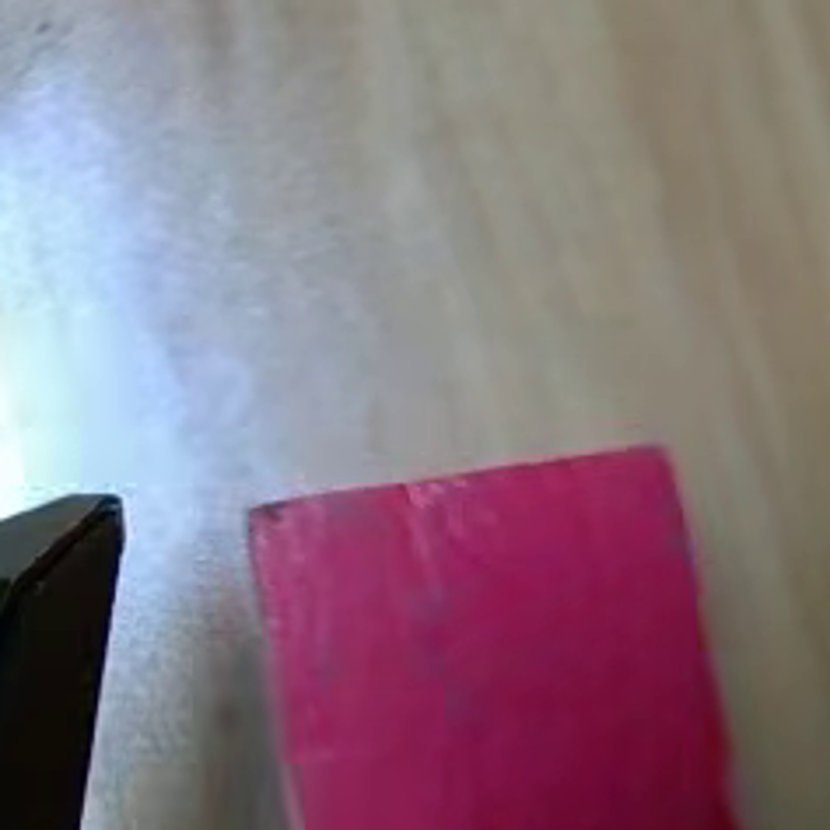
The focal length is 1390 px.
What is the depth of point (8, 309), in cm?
16.3
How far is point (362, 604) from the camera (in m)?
0.125
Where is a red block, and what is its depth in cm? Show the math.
Pixel: (499, 702)
Edge pixels: (282, 732), (707, 662)
Size in the image = √((707 − 282)² + (732 − 662)²) = 431 px
Physical size ≈ 3.9 cm
Depth = focal length × physical size / size in the image = 1390 × 3.9 / 431 = 12.6 cm
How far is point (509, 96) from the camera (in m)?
0.170
